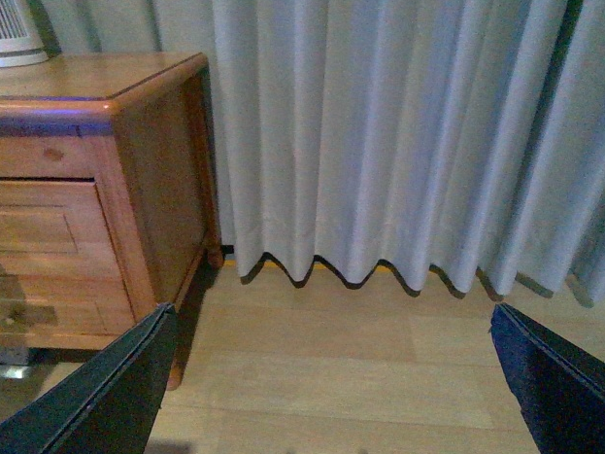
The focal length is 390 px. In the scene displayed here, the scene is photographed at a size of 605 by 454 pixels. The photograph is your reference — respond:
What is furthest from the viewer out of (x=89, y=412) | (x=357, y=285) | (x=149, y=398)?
(x=357, y=285)

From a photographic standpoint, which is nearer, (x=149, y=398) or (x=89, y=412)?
(x=89, y=412)

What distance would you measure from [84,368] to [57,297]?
585 mm

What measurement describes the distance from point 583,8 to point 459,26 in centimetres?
18.4

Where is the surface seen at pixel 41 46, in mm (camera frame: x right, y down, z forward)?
(-447, -309, 656)

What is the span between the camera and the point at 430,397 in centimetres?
68.5

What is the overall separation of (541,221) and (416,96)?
0.369m

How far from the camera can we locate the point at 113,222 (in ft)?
1.598

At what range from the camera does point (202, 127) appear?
0.755 metres

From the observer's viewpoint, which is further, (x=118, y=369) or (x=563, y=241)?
(x=563, y=241)

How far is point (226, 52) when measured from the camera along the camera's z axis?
2.169 feet

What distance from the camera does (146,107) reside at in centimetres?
52.2

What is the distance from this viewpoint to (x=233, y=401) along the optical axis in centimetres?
67.1

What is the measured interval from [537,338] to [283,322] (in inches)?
30.78

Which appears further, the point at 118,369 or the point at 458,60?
the point at 458,60

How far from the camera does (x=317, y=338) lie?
2.633 feet

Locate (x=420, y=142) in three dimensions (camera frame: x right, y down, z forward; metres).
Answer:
(0.230, -0.166, 0.760)

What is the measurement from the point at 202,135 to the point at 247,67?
6.28 inches

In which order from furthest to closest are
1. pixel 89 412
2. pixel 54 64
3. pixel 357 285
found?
1. pixel 357 285
2. pixel 54 64
3. pixel 89 412

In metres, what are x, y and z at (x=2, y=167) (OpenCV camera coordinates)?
(-0.367, -0.073, 0.467)

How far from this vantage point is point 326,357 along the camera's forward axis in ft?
2.494

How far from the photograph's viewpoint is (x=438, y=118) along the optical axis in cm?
70.6

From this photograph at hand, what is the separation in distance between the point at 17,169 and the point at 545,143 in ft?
2.719
